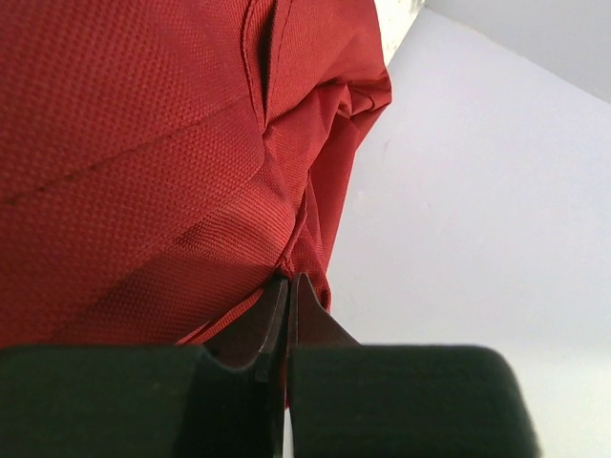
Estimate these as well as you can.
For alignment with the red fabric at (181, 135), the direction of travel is left.
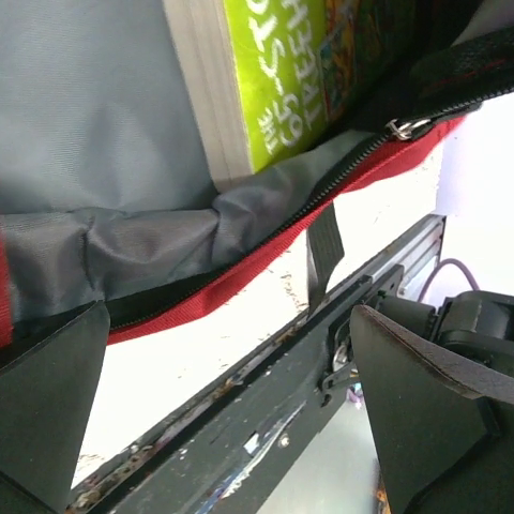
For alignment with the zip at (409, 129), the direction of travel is right.
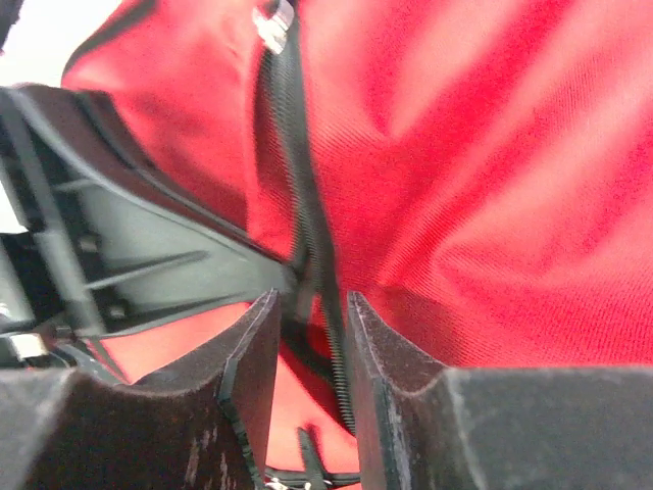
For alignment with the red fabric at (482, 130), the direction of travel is right.
